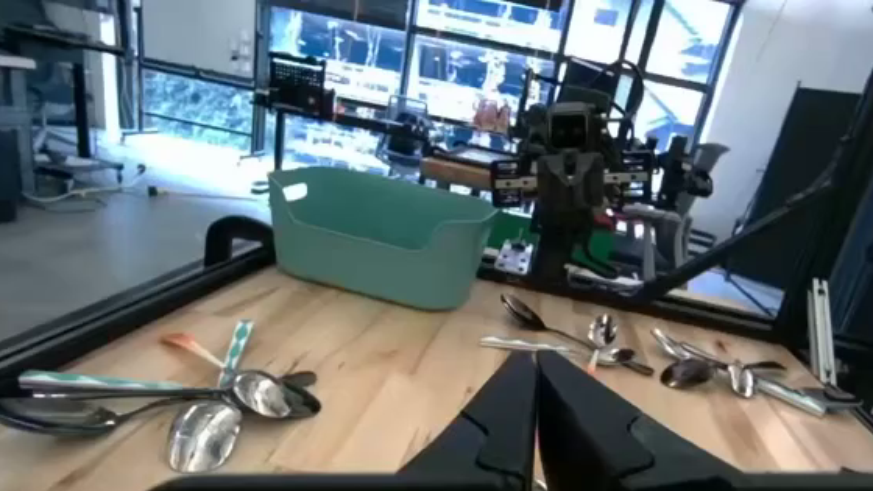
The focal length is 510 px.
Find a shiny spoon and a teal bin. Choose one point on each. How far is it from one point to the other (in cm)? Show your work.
Shiny spoon: at (524, 317), depth ≈ 63.4 cm
Teal bin: at (407, 251), depth ≈ 59.1 cm
Difference in the image plane ≈ 16.0 cm
Depth difference = 63.4 - 59.1 = 4.3 cm
Total distance = √(difference in the image plane² + depth difference²) = √(16.0² + 4.3²) = 16.6 cm
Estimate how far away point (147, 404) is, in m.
0.355
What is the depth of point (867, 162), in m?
0.653
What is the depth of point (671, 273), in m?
0.743
